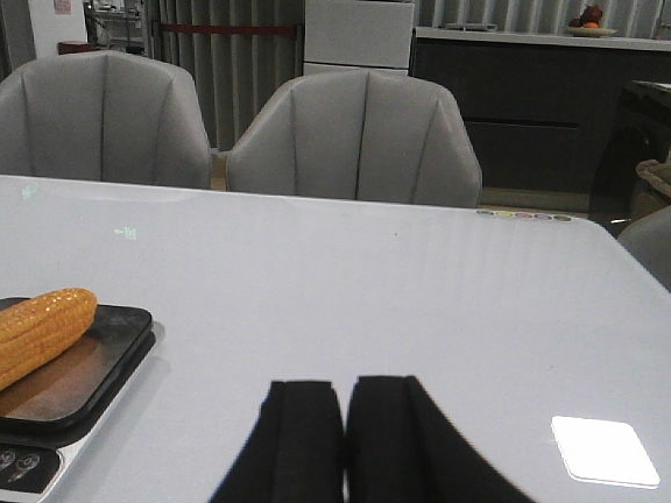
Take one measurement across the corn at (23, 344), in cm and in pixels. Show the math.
Actual size ≈ 4.2 cm
Edges: (4, 310), (36, 367)
Apparent size = √((36 - 4)² + (367 - 310)²) = 65 px
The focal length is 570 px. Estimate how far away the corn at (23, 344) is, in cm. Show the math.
Depth = focal length × actual size / apparent size = 570 × 4.2 / 65 = 36.8 cm
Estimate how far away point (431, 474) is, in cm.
8.9
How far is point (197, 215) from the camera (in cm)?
78.3
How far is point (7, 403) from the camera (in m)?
0.350
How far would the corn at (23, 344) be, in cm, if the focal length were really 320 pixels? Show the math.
Depth = focal length × actual size / apparent size = 320 × 4.2 / 65 = 20.7 cm
